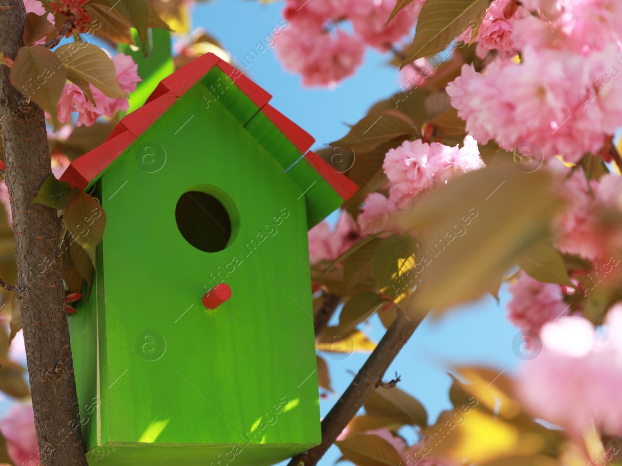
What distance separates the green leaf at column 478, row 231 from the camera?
Depth: 0.364 metres.

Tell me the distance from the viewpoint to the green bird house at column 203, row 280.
Depth: 0.637 metres.

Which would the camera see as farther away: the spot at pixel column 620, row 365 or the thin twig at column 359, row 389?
My answer is the thin twig at column 359, row 389.

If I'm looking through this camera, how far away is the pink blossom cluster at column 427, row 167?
It's 0.648 metres away.

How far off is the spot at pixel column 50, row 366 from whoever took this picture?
0.605 metres from the camera.

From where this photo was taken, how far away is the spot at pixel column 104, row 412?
That's 0.593 metres.

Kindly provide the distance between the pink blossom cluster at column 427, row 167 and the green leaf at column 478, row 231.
About 0.288 metres apart.

